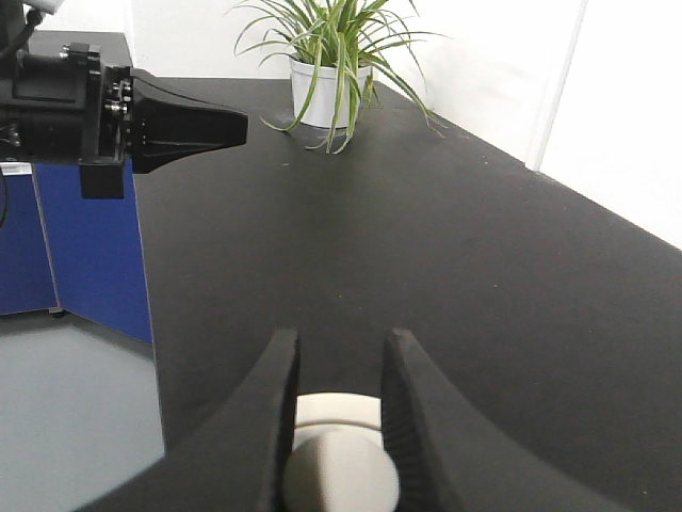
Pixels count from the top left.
The additional distance from the camera to the blue cabinet at (75, 251), beyond the potted plant at (333, 66), is 0.4 m.
The distance between the camera and the spot at pixel (32, 433) comes out to 1.3 m.
Between the spot at pixel (437, 43) and the spot at pixel (59, 341), the one more in the foreground is the spot at pixel (437, 43).
In this photo, of the spot at pixel (327, 113) and the spot at pixel (281, 191), the one closer to the camera is the spot at pixel (281, 191).
